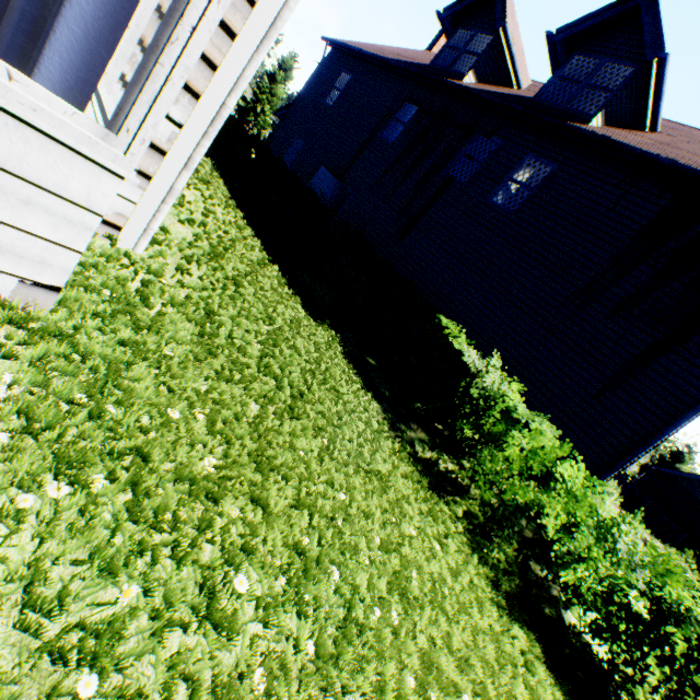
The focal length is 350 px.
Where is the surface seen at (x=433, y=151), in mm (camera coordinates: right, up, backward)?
(2844, 6749, -11898)

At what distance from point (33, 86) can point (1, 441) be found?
4.64 ft

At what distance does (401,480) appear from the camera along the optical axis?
3900 millimetres

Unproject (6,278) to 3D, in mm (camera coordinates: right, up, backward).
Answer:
(-1696, 353, -1726)

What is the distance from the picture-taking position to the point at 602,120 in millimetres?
9492

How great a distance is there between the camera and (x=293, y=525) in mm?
2277

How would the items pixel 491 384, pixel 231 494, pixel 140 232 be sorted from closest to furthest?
1. pixel 231 494
2. pixel 140 232
3. pixel 491 384

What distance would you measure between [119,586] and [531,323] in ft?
30.7

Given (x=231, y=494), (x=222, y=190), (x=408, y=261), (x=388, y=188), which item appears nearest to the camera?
(x=231, y=494)

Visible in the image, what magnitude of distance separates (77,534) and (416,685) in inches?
84.2

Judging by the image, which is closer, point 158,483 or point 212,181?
point 158,483

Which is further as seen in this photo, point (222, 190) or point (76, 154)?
point (222, 190)

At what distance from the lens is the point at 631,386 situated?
7348mm

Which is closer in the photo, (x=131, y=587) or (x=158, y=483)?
(x=131, y=587)

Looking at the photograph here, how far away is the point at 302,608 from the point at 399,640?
83 centimetres

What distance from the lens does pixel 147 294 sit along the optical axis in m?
2.54

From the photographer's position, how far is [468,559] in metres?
3.75

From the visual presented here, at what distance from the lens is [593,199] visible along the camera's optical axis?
8633mm

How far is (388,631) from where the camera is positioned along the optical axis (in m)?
2.24

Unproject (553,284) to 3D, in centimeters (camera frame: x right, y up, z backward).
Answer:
(507, 162, -870)

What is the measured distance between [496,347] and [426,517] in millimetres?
6495

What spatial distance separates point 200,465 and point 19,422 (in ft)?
2.85

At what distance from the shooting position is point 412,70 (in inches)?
504
